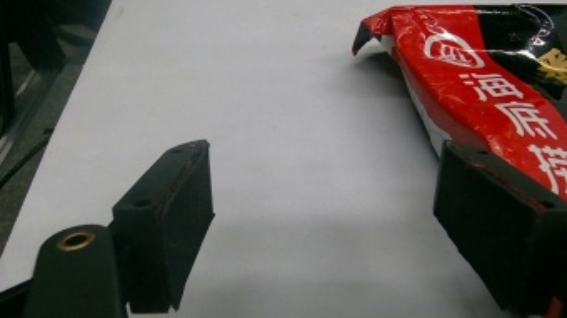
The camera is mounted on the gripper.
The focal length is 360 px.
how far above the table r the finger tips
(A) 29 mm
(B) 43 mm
(A) 29 mm
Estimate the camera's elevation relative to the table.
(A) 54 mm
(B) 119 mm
(B) 119 mm
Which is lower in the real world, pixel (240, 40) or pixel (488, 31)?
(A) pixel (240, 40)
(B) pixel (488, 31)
(A) pixel (240, 40)
